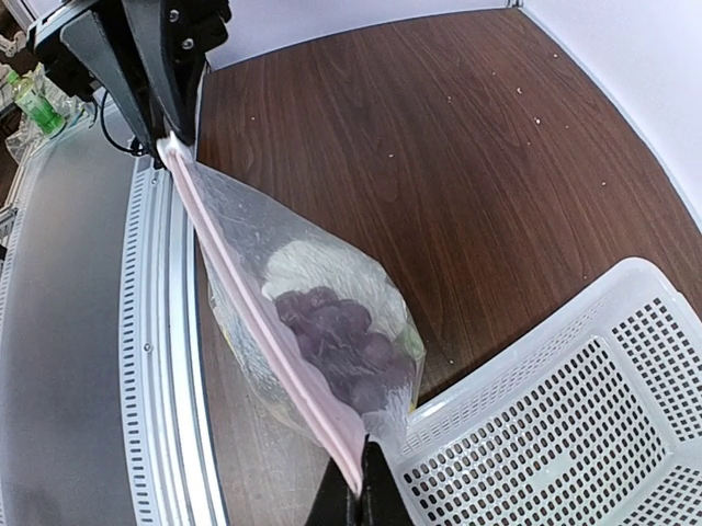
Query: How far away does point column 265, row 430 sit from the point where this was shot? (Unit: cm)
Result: roughly 36.0 centimeters
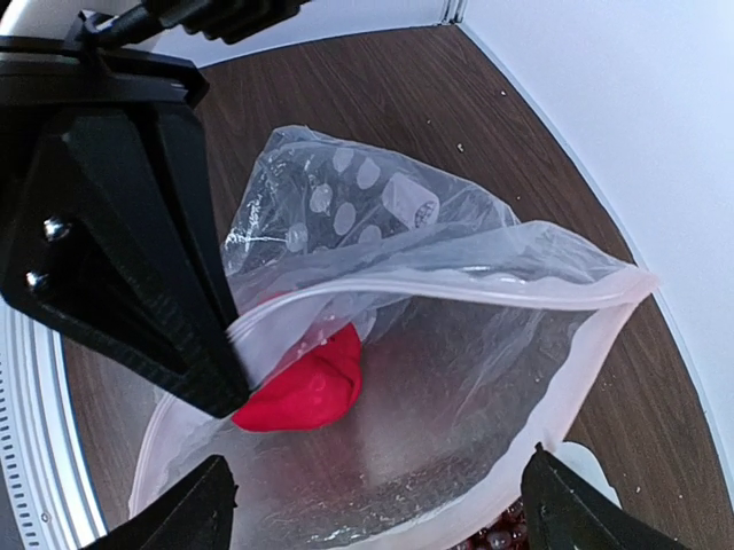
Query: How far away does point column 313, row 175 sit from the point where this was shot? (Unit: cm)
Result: roughly 43.5 centimeters
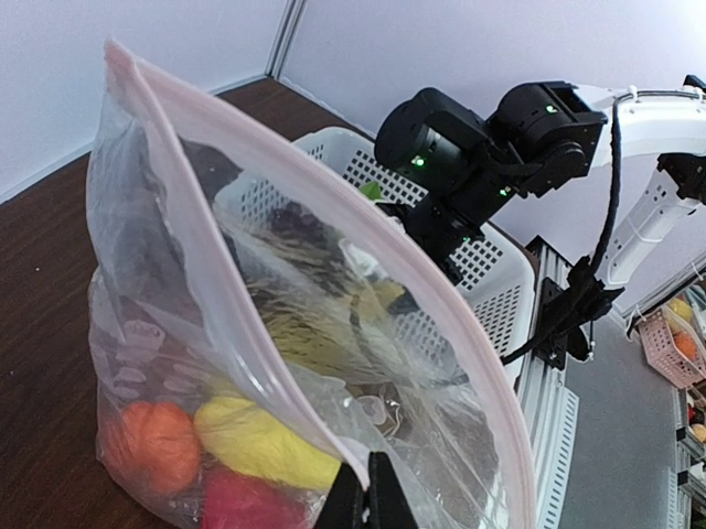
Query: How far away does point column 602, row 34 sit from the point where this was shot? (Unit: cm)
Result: roughly 45.3 centimeters
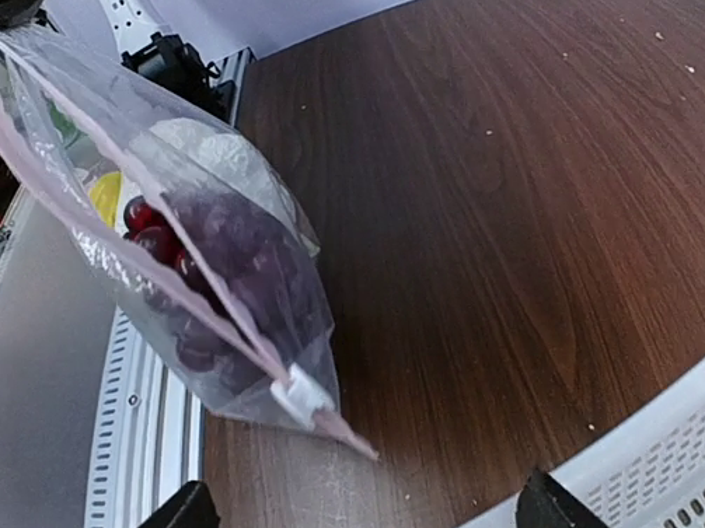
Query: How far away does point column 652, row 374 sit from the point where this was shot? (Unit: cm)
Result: roughly 25.1 centimeters
